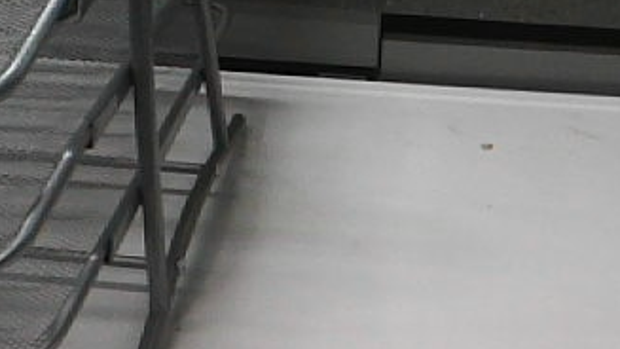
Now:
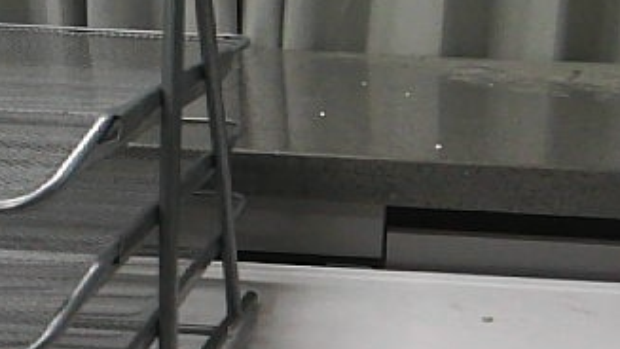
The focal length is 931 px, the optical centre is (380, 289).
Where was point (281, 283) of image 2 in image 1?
[272, 100]
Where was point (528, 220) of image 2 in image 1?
[534, 29]
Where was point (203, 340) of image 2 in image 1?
[192, 180]
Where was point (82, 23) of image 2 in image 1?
out of view
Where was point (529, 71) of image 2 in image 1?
out of view
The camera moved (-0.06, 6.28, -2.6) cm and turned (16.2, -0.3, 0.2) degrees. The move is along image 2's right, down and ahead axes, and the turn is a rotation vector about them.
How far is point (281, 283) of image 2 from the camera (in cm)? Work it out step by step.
Same point in image 1: (272, 100)
Lens distortion: small
Without the rotation = (272, 100) rotated by (-16.2, 0.3, -0.2) degrees = (279, 366)
Disparity in y = 366 - 283 = 83 px
Pixels from centre = 366 - 289 = 77 px
Depth = (focal length * move down - pixels from centre * move ahead) / disparity = (931 * 6.28 - 77 * (-2.6)) / 83 = (5846.68 - (-200.2)) / 83 = 6046.88 / 83 = 72.9 cm
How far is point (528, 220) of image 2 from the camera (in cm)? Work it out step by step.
Same point in image 1: (534, 29)
Lens distortion: small
Without the rotation = (534, 29) rotated by (-16.2, 0.3, -0.2) degrees = (533, 298)
Disparity in y = 298 - 220 = 78 px
Pixels from centre = 298 - 289 = 9 px
Depth = (focal length * move down - pixels from centre * move ahead) / disparity = (931 * 6.28 - 9 * (-2.6)) / 78 = (5846.68 - (-23.4)) / 78 = 5870.08 / 78 = 75.3 cm
